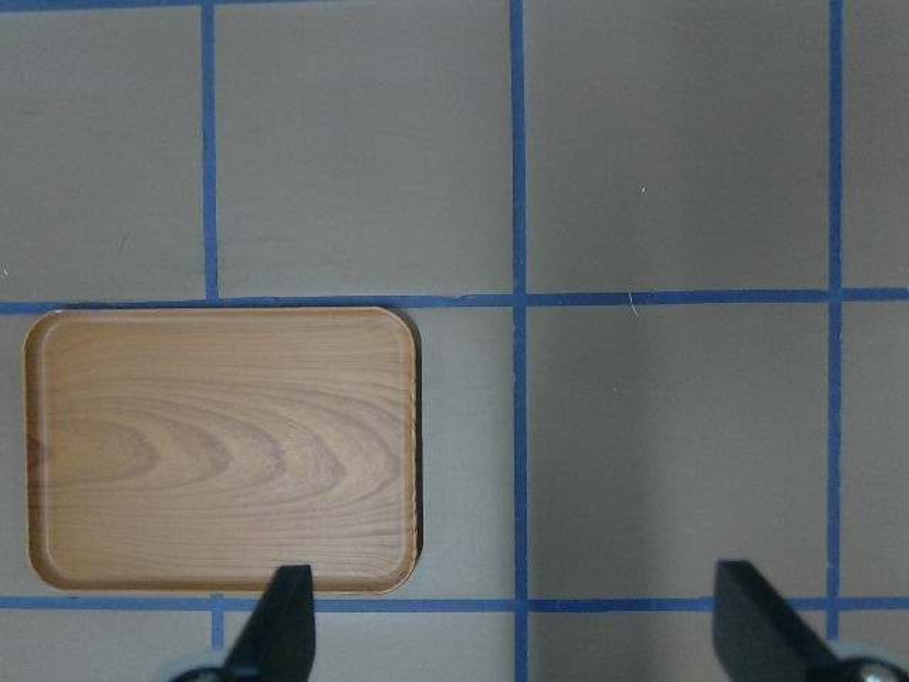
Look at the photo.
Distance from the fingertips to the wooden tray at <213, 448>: 16.5 in.
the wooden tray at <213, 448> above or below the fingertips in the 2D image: Above.
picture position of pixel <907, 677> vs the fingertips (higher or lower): Lower.
